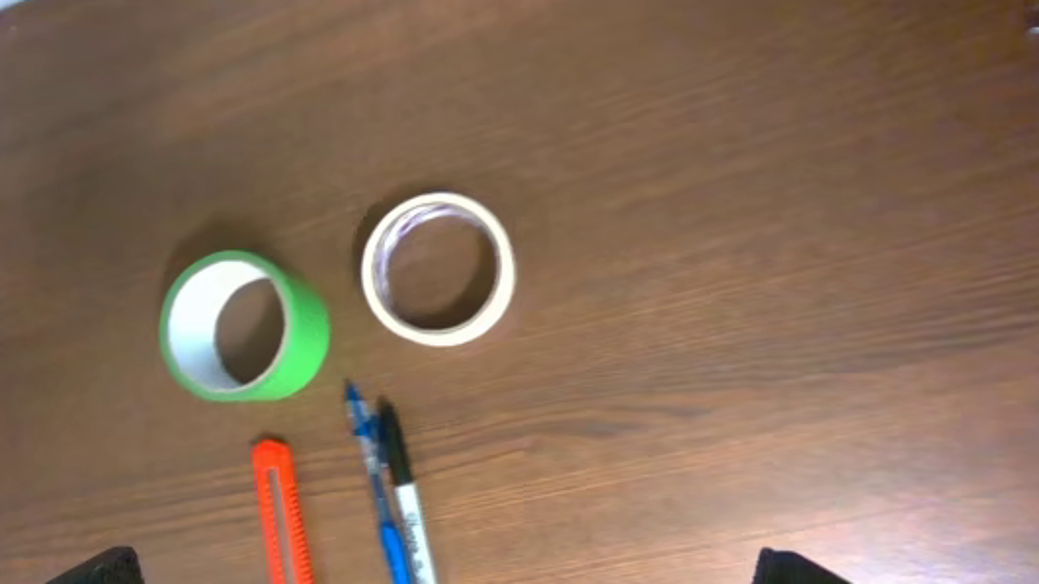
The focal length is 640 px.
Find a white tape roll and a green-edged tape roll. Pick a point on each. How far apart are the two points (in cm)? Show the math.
White tape roll: at (432, 206), depth ≈ 39.3 cm
Green-edged tape roll: at (223, 272), depth ≈ 39.7 cm
Difference across the image ≈ 13.7 cm
Depth difference = 39.7 − 39.3 = 0.4 cm
Total distance = √(difference across the image² + depth difference²) = √(13.7² + 0.4²) = 13.7 cm
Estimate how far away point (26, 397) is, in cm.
45.7
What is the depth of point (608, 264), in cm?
38.9
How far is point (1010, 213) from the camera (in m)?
0.351
